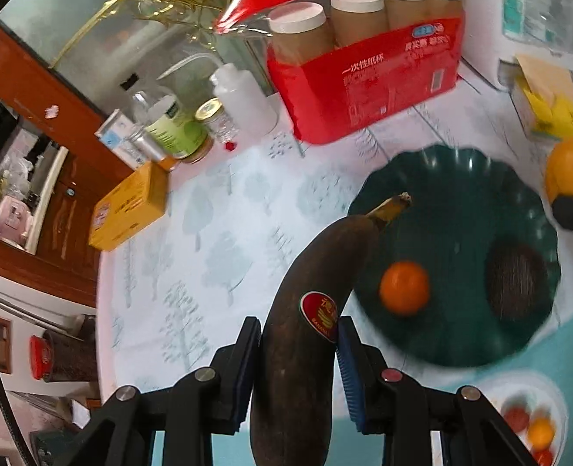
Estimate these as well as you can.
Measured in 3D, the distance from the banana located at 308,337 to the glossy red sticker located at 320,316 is 11 millimeters.
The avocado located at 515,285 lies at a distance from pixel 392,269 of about 115 millimeters.
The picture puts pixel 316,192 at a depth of 327 millimeters.
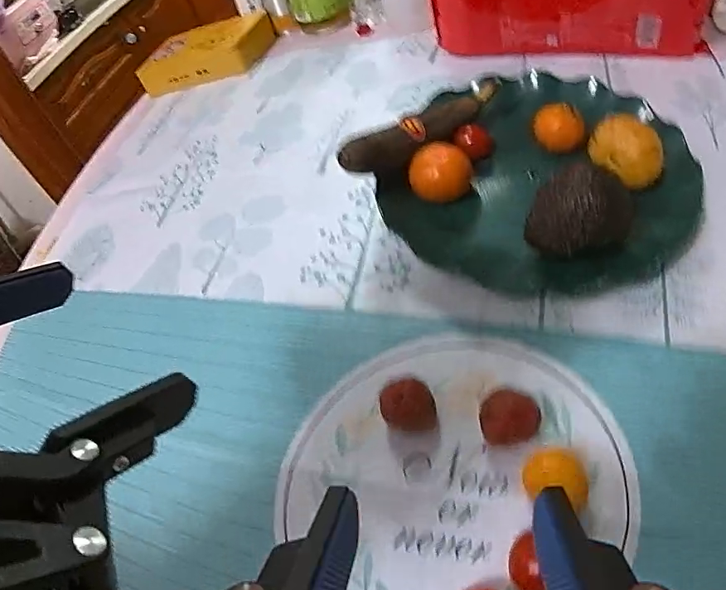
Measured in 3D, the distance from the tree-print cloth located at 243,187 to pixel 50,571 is 405 millimeters.
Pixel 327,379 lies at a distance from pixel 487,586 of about 158 millimeters.
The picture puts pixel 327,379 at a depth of 315 millimeters.
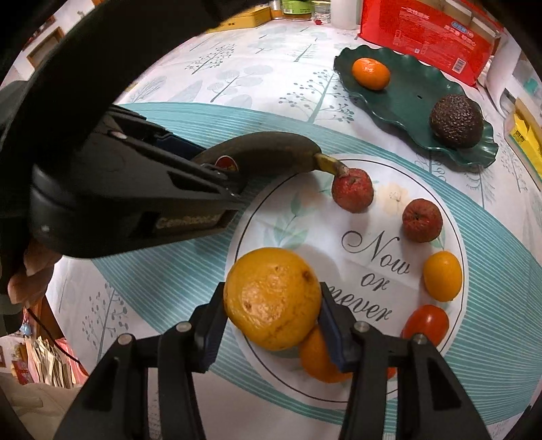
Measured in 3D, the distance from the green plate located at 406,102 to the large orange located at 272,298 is 260 millimeters.
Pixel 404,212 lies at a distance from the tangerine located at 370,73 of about 166 millimeters.
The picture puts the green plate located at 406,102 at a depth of 172 millimeters.
